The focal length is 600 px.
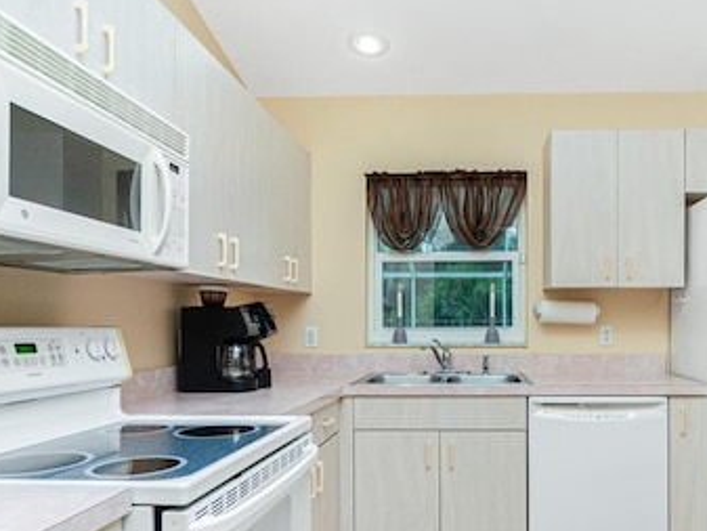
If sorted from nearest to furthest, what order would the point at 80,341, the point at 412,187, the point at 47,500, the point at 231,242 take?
the point at 47,500 < the point at 80,341 < the point at 231,242 < the point at 412,187

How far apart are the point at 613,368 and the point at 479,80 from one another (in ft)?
5.61

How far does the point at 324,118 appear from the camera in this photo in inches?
139

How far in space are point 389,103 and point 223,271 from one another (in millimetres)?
1617

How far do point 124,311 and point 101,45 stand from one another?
1095mm

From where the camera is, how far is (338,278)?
3.45m

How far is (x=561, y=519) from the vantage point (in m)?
2.48

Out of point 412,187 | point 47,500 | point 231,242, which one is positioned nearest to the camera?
point 47,500

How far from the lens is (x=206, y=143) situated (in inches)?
87.9

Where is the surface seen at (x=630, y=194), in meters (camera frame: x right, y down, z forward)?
(1.37, -0.35, 2.83)

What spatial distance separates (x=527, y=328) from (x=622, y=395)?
786 mm

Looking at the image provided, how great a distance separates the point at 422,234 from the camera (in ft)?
10.9

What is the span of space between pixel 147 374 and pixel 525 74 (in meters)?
2.34

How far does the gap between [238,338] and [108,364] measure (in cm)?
81

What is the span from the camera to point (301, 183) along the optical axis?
129 inches

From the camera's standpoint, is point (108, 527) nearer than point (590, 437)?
Yes

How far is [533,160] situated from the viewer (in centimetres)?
327

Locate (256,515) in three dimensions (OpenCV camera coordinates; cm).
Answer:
(-20, 54, 132)

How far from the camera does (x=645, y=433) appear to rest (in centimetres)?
245

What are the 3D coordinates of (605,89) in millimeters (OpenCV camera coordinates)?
(1371, -953, 3188)

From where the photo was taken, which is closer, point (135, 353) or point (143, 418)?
point (143, 418)

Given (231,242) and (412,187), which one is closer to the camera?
(231,242)

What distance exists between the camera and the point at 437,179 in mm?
3300
